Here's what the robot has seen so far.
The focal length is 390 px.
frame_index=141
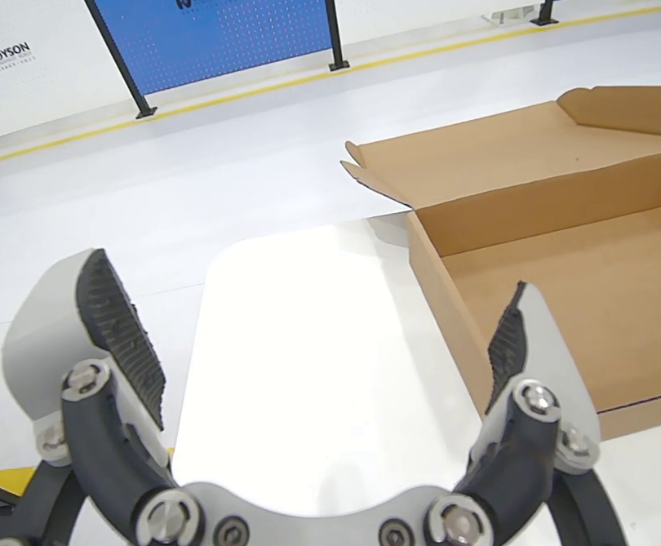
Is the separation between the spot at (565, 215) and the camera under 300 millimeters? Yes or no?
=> No
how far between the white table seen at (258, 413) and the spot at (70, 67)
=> A straight line from the white table seen at (258, 413) to the spot at (70, 67) would be 2915 millimeters long.
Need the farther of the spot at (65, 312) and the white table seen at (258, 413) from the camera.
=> Of the spot at (65, 312) and the white table seen at (258, 413), the more distant from the viewpoint is the white table seen at (258, 413).
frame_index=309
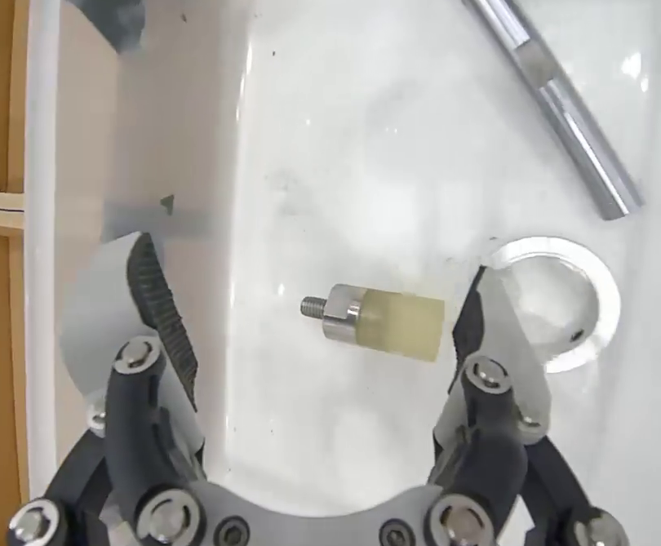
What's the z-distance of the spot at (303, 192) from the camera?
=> The spot at (303, 192) has a depth from the camera of 186 millimeters.
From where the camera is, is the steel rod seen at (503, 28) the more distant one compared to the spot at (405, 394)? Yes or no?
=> No
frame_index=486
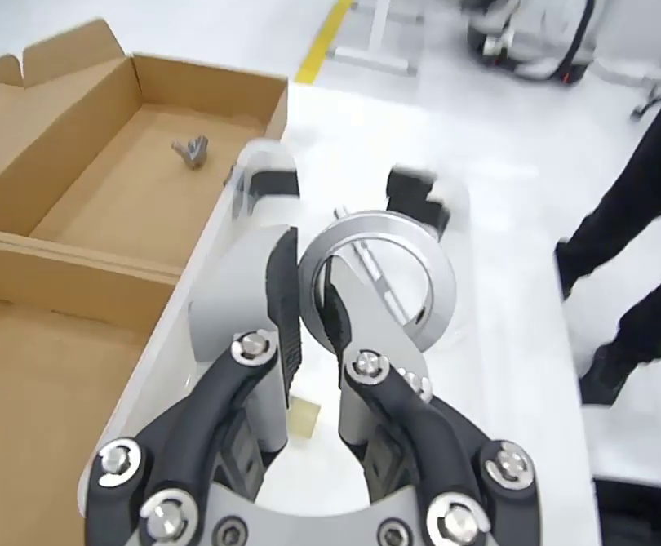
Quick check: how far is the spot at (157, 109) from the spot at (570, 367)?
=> The Euclidean distance from the spot at (157, 109) to the spot at (570, 367) measures 570 millimeters.
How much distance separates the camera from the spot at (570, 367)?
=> The z-distance from the camera to the spot at (570, 367) is 363 millimeters.
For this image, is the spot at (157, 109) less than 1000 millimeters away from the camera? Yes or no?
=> Yes
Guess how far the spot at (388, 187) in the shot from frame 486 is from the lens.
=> The distance between the camera and the spot at (388, 187) in the shot from frame 486 comes out to 346 millimeters.
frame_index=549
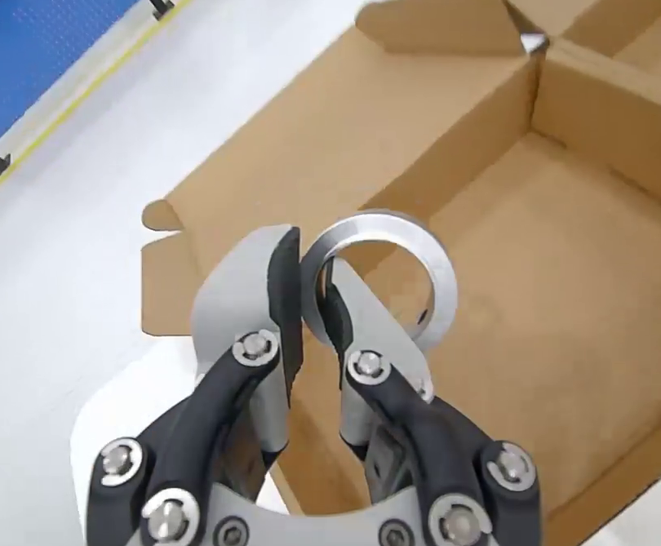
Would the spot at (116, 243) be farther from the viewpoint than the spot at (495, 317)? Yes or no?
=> Yes
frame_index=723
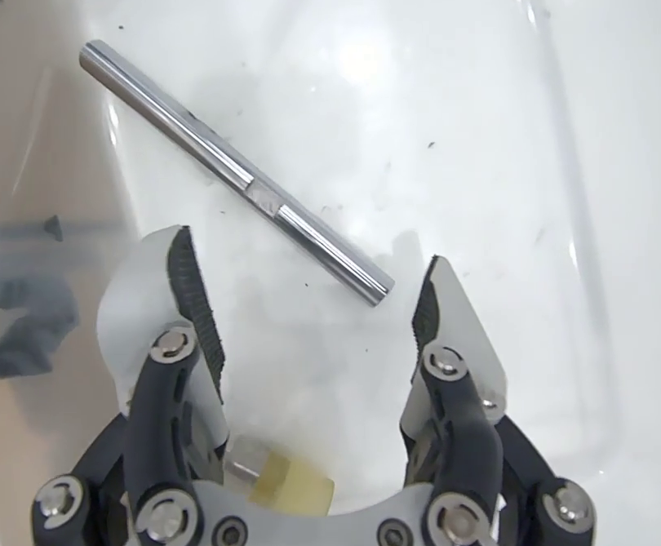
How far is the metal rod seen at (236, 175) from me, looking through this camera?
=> From the look of it, the metal rod seen at (236, 175) is 155 millimeters from the camera.
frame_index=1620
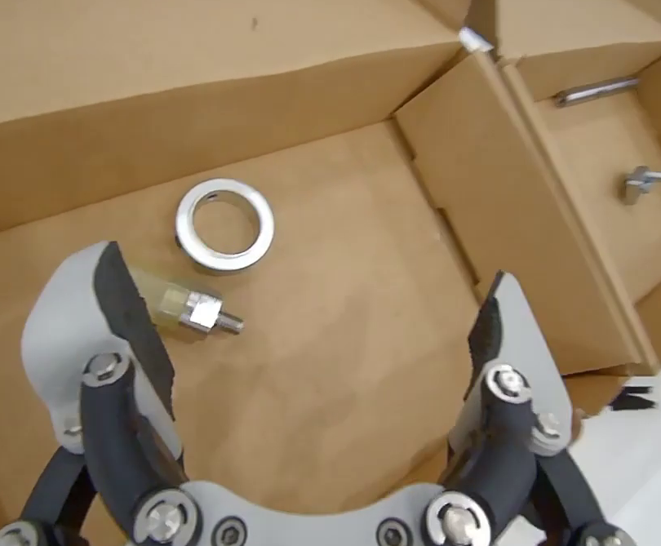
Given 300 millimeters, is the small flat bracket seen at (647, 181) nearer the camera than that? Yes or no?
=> No
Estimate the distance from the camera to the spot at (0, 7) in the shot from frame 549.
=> The spot at (0, 7) in the shot from frame 549 is at a depth of 1756 millimeters.
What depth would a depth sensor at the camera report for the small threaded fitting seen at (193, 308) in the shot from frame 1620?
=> From the look of it, the small threaded fitting seen at (193, 308) in the shot from frame 1620 is 181 millimeters from the camera.
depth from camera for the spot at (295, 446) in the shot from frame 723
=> The spot at (295, 446) in the shot from frame 723 is at a depth of 171 millimeters.
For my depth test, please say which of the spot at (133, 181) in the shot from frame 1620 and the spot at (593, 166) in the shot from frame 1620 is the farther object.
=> Of the spot at (133, 181) in the shot from frame 1620 and the spot at (593, 166) in the shot from frame 1620, the one sitting further away is the spot at (593, 166) in the shot from frame 1620.
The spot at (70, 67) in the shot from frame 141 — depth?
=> From the lens, the spot at (70, 67) in the shot from frame 141 is about 2300 millimeters away.
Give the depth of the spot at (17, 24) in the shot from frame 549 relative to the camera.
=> Relative to the camera, the spot at (17, 24) in the shot from frame 549 sits at a depth of 1847 millimeters.
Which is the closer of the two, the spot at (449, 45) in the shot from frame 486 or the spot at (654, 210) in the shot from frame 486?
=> When the spot at (449, 45) in the shot from frame 486 and the spot at (654, 210) in the shot from frame 486 are compared by distance to the camera, the closer is the spot at (654, 210) in the shot from frame 486.
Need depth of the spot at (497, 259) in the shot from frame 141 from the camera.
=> The distance from the camera to the spot at (497, 259) in the shot from frame 141 is 388 millimeters.
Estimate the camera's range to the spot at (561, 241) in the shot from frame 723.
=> The distance from the camera to the spot at (561, 241) in the shot from frame 723 is 152 millimeters.
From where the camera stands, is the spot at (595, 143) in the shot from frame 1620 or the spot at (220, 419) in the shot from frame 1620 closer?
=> Between the spot at (595, 143) in the shot from frame 1620 and the spot at (220, 419) in the shot from frame 1620, the lens is nearest to the spot at (220, 419) in the shot from frame 1620.
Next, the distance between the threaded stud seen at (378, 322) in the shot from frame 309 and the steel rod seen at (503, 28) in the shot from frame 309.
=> In the real scene, the threaded stud seen at (378, 322) in the shot from frame 309 and the steel rod seen at (503, 28) in the shot from frame 309 are separated by 121 millimeters, point to point.
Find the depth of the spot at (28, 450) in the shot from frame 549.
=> The spot at (28, 450) in the shot from frame 549 has a depth from the camera of 1312 millimeters.
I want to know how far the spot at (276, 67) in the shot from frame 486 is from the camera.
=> From the look of it, the spot at (276, 67) in the shot from frame 486 is 1949 millimeters from the camera.
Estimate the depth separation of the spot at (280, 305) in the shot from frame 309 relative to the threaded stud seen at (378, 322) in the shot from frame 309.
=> The camera's distance to the spot at (280, 305) in the shot from frame 309 is greater than its distance to the threaded stud seen at (378, 322) in the shot from frame 309 by 32 millimeters.
